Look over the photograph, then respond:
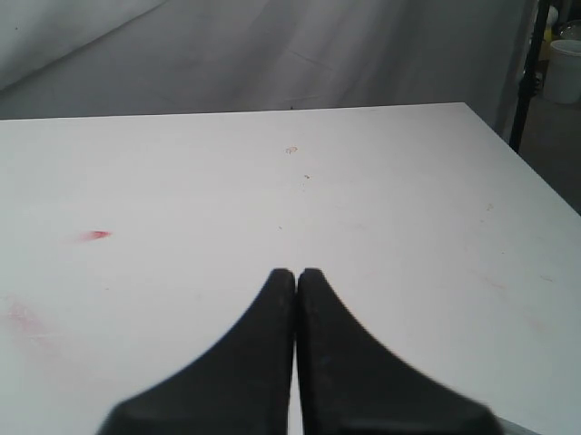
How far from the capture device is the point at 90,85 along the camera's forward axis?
91.7 cm

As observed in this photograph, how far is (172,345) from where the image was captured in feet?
1.061

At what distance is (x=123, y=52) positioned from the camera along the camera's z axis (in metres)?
0.889

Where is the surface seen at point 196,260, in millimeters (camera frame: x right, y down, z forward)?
(-83, 55, 399)

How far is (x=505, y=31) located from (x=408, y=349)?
2.853 ft

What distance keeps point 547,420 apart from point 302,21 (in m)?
0.813

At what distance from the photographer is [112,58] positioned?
0.892m

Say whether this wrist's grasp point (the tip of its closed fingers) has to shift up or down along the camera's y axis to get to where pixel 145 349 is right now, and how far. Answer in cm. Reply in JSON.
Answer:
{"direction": "down", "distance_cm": 7.3}

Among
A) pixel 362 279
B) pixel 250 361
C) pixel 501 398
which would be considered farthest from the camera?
pixel 362 279

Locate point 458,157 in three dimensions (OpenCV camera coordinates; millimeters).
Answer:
(206, -52, 548)

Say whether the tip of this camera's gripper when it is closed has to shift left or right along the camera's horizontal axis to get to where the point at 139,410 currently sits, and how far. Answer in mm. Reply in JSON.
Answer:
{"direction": "left", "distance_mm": 20}

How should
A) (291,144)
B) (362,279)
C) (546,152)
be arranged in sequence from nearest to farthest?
(362,279), (291,144), (546,152)

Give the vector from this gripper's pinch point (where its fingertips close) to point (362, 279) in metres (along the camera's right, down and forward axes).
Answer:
(0.060, 0.034, 0.257)

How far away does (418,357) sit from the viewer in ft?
1.029

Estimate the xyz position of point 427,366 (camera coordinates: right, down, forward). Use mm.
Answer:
(94, 114, 307)

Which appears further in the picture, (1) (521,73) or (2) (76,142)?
(1) (521,73)

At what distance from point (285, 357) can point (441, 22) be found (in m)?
1.003

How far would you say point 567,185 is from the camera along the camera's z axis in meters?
1.805

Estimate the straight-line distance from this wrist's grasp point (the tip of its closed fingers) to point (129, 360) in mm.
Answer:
237

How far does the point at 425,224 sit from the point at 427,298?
0.099m

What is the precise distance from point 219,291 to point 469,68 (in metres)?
0.858

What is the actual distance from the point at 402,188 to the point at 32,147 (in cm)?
46.9

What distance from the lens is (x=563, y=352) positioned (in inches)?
12.37

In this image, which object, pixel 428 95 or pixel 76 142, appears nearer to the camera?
pixel 76 142

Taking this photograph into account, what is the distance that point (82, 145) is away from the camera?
1.929 feet

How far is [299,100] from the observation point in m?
0.996
